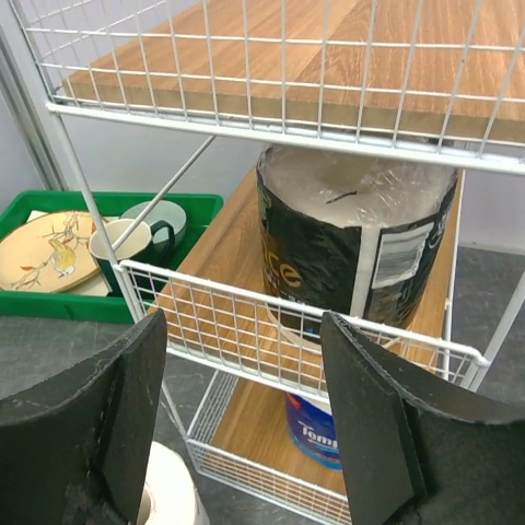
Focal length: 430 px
<question>If the photo were a map with north at the top, would the dark-wrapped paper towel roll located at column 353, row 223 be south of the white paper towel roll located at column 171, row 502?</question>
<answer>No</answer>
<question>If your eyes travel down the frame, which of the white paper towel roll located at column 171, row 502 or the dark-wrapped paper towel roll located at column 353, row 223 is the final one they meet?</question>
<answer>The white paper towel roll</answer>
<question>On a mirror-reversed display of this view, which side of the dark-wrapped paper towel roll located at column 353, row 223 would the white paper towel roll located at column 171, row 502 show up on, left or right?</question>
<answer>Right</answer>
<question>Working left-to-right across the frame, which of the dark-wrapped paper towel roll located at column 353, row 223 and the white paper towel roll located at column 171, row 502 gets handled last, the dark-wrapped paper towel roll located at column 353, row 223 or the white paper towel roll located at column 171, row 502?</question>
<answer>The dark-wrapped paper towel roll</answer>
<question>To make 'the white paper towel roll located at column 171, row 502 is ___ the camera than the dark-wrapped paper towel roll located at column 353, row 223' false, which would you put in the blank, closer to or farther from?</question>
<answer>Closer to</answer>
